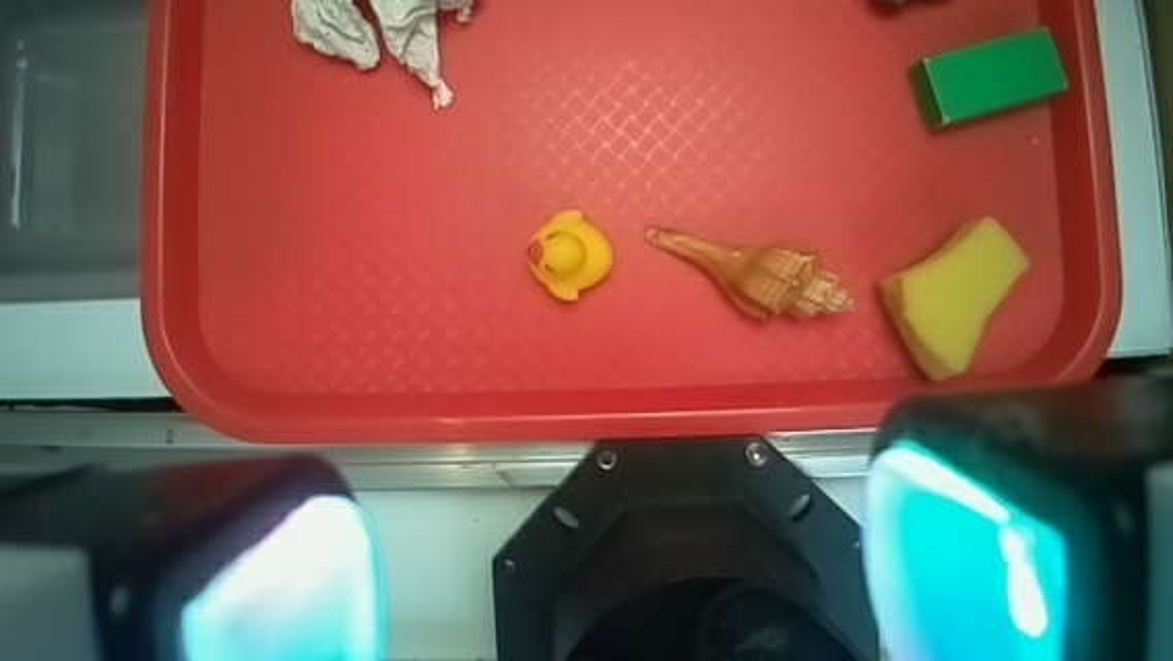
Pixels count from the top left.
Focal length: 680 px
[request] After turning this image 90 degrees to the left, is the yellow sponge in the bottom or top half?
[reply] Top.
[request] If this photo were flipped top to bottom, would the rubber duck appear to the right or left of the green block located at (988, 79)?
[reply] Left.
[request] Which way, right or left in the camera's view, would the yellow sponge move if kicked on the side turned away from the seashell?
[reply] Left.
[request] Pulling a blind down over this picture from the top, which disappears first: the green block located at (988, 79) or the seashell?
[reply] The green block.
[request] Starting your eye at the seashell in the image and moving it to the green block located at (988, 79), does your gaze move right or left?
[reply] Right.
